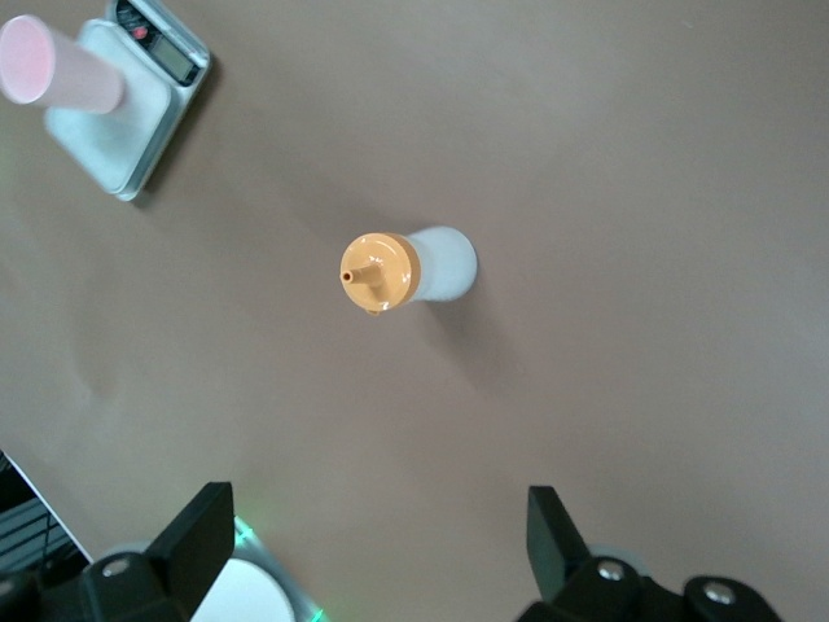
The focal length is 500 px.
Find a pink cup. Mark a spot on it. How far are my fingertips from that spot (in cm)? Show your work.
Where the fingertips would meet: at (384, 495), depth: about 16.4 cm
Pink cup: at (47, 70), depth: about 46.4 cm
Ahead = object depth - fingertip depth = 46.4 - 16.4 = 30.0 cm
Right of the fingertips: about -33.5 cm
Down from the fingertips: about -28.6 cm
Distance = sqrt(ahead^2 + right^2 + down^2) = sqrt(30.0^2 + (-33.5)^2 + (-28.6)^2) = 53.3 cm
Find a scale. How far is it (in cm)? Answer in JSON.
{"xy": [162, 58], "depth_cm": 53.8}
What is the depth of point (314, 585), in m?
0.589
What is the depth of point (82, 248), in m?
0.642
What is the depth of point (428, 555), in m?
0.531
